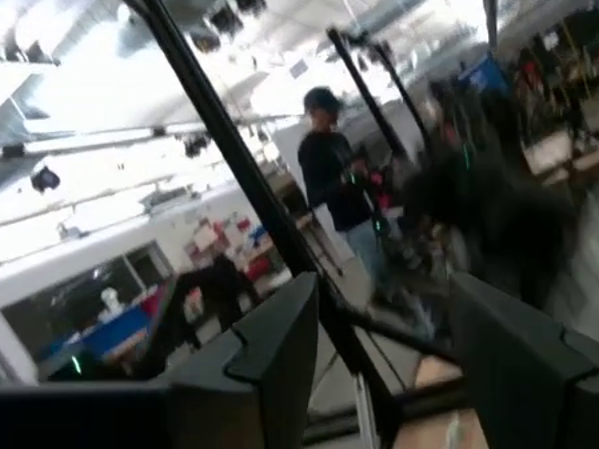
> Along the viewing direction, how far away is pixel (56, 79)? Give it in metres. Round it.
~2.9 m
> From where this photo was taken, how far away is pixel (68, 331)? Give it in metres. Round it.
~4.8 m
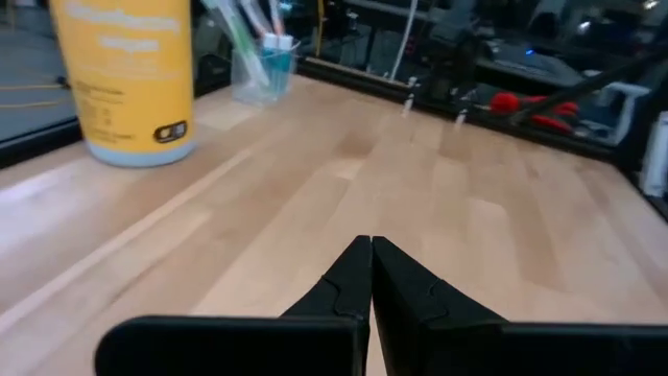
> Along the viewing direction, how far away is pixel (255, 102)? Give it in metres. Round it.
~0.6 m
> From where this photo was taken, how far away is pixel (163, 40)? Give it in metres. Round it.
~0.3 m
